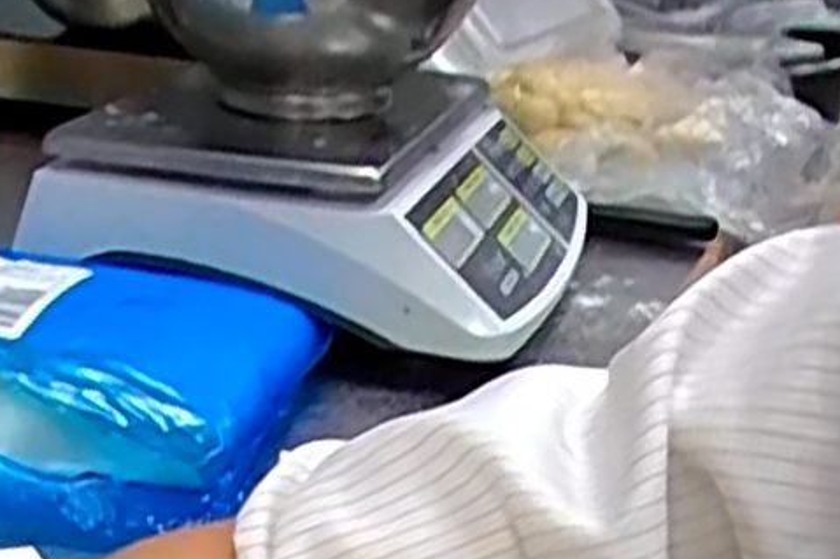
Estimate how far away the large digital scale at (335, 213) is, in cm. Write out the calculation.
Opposite edges: (46, 134), (572, 273)
Physical span: about 33.1 cm
Span in the image = sqrt((572 - 46)^2 + (273 - 134)^2) = 544 px
Focal length: about 1290 px
Depth = focal length * physical span / span in the image = 1290 * 33.1 / 544 = 78.5 cm
